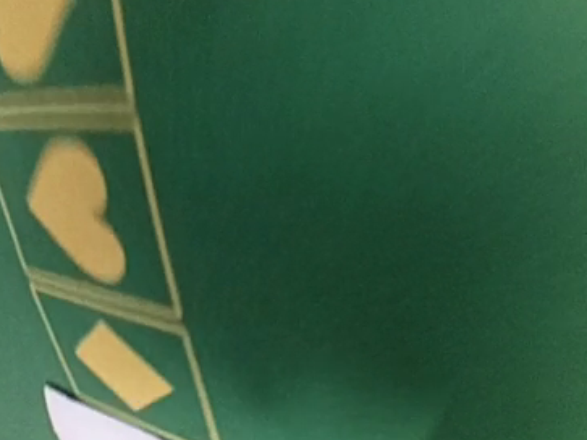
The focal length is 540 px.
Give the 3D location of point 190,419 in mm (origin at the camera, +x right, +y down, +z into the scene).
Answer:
(-26, 49, 128)

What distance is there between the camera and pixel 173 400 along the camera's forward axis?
0.417 feet

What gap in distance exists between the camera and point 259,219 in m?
0.088

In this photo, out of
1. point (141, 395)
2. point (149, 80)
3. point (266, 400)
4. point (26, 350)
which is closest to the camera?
point (149, 80)

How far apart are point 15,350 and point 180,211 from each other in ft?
0.360

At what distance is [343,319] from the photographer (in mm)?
90

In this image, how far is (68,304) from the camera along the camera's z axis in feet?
0.427

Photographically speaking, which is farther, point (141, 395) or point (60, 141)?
point (141, 395)

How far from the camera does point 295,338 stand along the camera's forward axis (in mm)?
97

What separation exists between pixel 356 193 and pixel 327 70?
18mm

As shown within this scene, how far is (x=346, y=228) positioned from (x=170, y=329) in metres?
0.052

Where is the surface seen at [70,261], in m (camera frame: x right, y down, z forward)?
(-0.053, 0.009, 0.121)

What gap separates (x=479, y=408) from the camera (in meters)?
0.085

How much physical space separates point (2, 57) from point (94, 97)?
0.096 ft

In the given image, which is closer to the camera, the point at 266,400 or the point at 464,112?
the point at 464,112

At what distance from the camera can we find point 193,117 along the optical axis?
0.279ft

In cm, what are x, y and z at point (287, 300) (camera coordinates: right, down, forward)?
(-0.1, 1.4, 9.4)

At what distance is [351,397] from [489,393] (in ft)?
0.087

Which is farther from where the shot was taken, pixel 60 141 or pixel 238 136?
pixel 60 141

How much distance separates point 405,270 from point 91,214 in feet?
0.218

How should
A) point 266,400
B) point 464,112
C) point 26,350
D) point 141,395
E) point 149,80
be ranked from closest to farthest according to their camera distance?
point 464,112 < point 149,80 < point 266,400 < point 141,395 < point 26,350

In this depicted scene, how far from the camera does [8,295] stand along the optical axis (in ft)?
0.478

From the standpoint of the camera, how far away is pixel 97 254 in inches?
4.49
